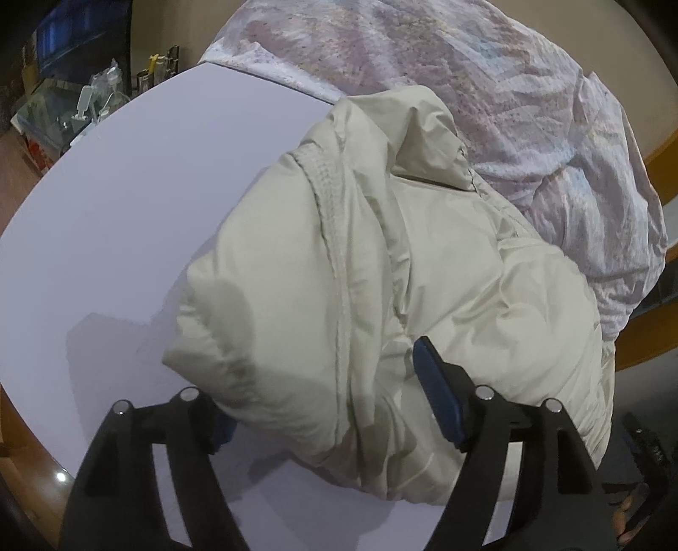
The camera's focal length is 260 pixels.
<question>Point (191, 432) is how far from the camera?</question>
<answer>Roughly 5.3 centimetres</answer>
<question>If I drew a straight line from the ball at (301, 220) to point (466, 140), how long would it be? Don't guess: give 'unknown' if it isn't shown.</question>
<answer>unknown</answer>
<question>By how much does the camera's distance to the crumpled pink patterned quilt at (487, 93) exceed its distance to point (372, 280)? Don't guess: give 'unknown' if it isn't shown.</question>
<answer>Roughly 13.1 centimetres</answer>
